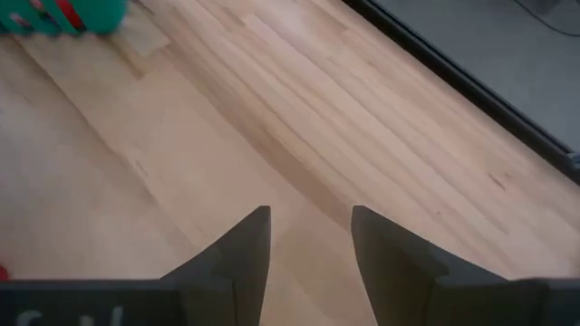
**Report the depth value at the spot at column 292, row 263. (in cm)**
Its depth is about 28.3cm.

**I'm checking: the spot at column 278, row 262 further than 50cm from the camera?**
no

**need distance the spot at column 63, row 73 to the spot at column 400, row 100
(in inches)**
It's about 16.1in.

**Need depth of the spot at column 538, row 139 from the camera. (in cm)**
The camera is 38.5cm from the spot at column 538, row 139.

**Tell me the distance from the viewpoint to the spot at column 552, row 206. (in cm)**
36.1cm.

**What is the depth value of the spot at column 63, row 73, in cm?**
Close to 32.8cm.

